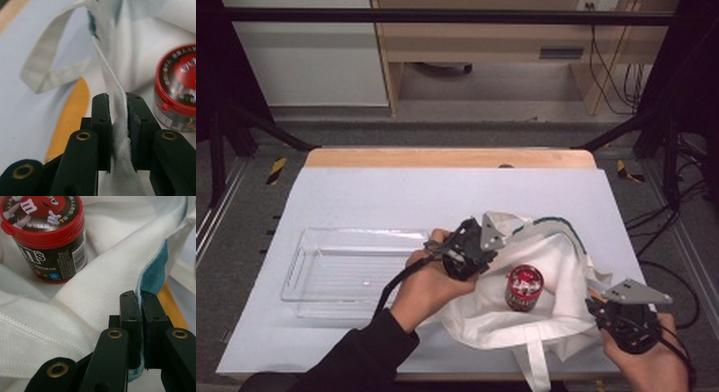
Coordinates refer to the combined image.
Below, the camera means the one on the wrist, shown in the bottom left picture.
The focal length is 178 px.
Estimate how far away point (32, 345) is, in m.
0.093
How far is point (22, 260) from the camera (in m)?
0.199
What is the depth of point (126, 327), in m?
0.076
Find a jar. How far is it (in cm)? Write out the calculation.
Position in the image: (44, 234)
Edge pixels: (14, 239), (84, 239)
Apparent size = 84 − 14 = 70 px
Physical size ≈ 5.6 cm
Depth = focal length × physical size / apparent size = 178 × 5.6 / 70 = 14.2 cm
